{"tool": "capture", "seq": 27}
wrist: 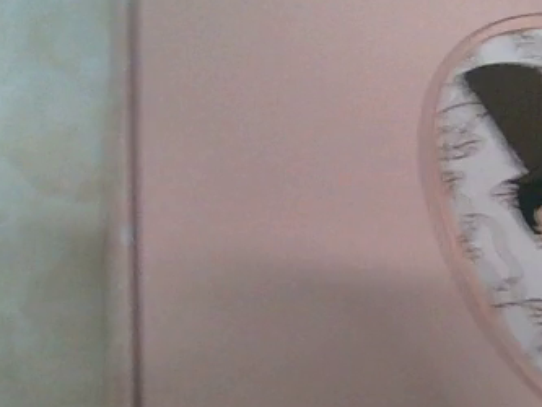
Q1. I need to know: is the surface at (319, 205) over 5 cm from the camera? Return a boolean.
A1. True

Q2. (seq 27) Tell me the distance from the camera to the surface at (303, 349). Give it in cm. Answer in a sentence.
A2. In camera coordinates, the surface at (303, 349) has a depth of 10.6 cm.

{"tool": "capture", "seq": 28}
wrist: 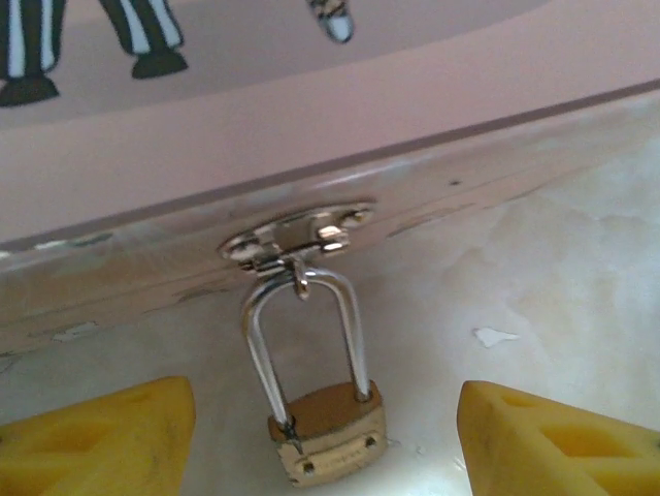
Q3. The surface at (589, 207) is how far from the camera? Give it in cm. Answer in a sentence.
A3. The estimated depth of the surface at (589, 207) from the camera is 15.4 cm.

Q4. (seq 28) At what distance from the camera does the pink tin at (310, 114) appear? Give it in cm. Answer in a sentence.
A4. From the lens, the pink tin at (310, 114) is about 5.0 cm away.

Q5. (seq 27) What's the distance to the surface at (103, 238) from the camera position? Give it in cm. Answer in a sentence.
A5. The surface at (103, 238) appears at a camera distance of 19.7 cm.

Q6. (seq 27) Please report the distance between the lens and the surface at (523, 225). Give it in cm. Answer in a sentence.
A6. Along the camera's viewing axis, the surface at (523, 225) is 13.2 cm out.

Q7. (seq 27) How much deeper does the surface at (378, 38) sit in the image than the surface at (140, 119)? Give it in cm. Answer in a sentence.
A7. The depth of the surface at (378, 38) exceeds that of the surface at (140, 119) by 2.5 cm.

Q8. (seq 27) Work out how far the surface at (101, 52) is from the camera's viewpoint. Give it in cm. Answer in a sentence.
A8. Measured from the camera, the surface at (101, 52) is 22.7 cm away.

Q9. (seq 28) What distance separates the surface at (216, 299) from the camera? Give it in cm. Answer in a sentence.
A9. The camera sees the surface at (216, 299) at a depth of 12.7 cm.

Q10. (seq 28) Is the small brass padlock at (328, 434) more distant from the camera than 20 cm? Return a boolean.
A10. False

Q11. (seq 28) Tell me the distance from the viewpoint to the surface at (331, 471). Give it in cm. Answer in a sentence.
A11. The surface at (331, 471) has a depth from the camera of 11.0 cm.

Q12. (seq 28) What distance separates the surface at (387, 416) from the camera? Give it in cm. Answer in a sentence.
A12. Looking through the camera, the surface at (387, 416) is about 12.8 cm away.

